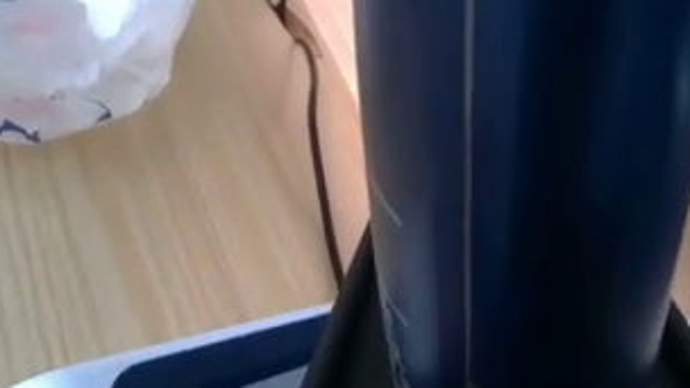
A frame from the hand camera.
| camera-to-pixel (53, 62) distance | 237 millimetres |
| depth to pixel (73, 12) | 240 millimetres |
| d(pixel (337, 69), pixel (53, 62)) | 316 millimetres |
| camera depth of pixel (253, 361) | 179 millimetres |
